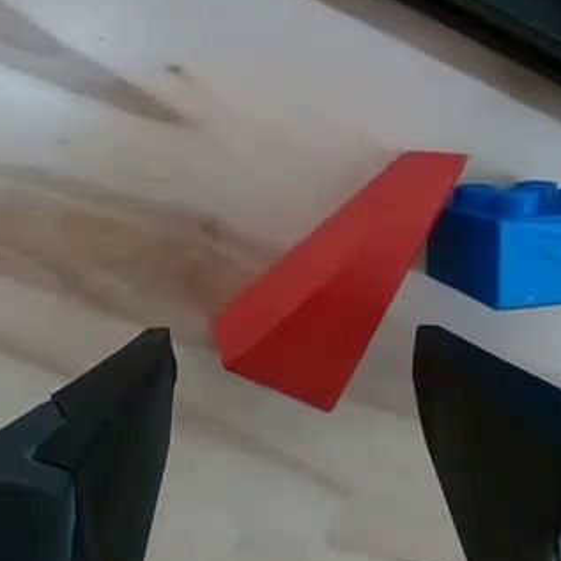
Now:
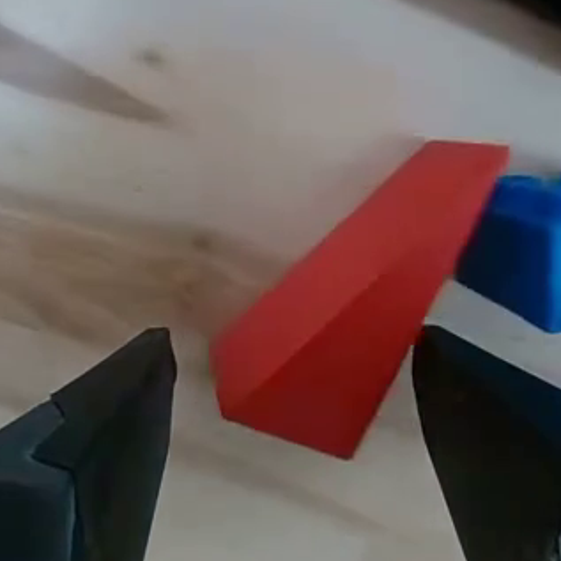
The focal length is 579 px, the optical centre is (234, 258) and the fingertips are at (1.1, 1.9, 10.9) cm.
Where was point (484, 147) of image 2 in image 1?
[447, 156]
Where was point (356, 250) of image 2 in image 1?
[341, 236]
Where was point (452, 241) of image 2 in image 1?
[417, 233]
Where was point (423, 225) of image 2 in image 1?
[395, 220]
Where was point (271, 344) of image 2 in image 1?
[268, 310]
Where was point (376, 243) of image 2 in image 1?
[358, 229]
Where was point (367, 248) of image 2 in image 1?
[350, 234]
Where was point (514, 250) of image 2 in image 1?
[468, 241]
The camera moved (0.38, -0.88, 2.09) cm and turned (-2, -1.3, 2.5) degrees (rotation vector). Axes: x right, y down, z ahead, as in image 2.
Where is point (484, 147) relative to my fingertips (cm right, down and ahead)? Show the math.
Match in image 1: (447, 156)
Lens distortion: small
Corrected for the turn = (447, 156) rotated by (2, 1.3, -2.5) degrees = (458, 124)
Shift in x = 458 - 484 = -26 px
Pixels from centre = 458 - 234 = 224 px
Depth = (focal length · move right - pixels from centre · move ahead) / shift = (579 · 0.38 - 224 · 2.09) / (-26) = (220.02 - 468.16) / (-26) = -248.14 / (-26) = 9.5 cm
Right of the camera = (x - centre x) · depth / focal length = (484 - 234) · 9.5 / 579 = 4.1 cm
Down from the camera = (y - centre y) · depth / focal length = (147 - 258) · 9.5 / 579 = -1.8 cm
Offset = (right, down, depth) - fingertips = (4.1, -1.8, 9.5) - (1.1, 1.9, 10.9) = (3.0, -3.7, -1.4) cm
Between the fingers? no
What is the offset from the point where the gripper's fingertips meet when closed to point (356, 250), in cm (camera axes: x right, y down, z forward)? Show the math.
Match in image 1: (341, 236)
Lens distortion: small
Corrected for the turn = (341, 236) rotated by (2, 1.3, -2.5) degrees = (353, 211)
Shift in y = 211 - 250 = -39 px
Pixels from centre = 211 - 258 = -47 px
Depth = (focal length · move down - pixels from centre · move ahead) / shift = (579 · (-0.88) - (-47) · 2.09) / (-39) = (-509.52 - (-98.23)) / (-39) = -411.29 / (-39) = 10.5 cm
Right of the camera = (x - centre x) · depth / focal length = (356 - 234) · 10.5 / 579 = 2.2 cm
Down from the camera = (y - centre y) · depth / focal length = (250 - 258) · 10.5 / 579 = -0.1 cm
Offset = (right, down, depth) - fingertips = (2.2, -0.1, 10.5) - (1.1, 1.9, 10.9) = (1.1, -2.0, -0.4) cm
Between the fingers? no
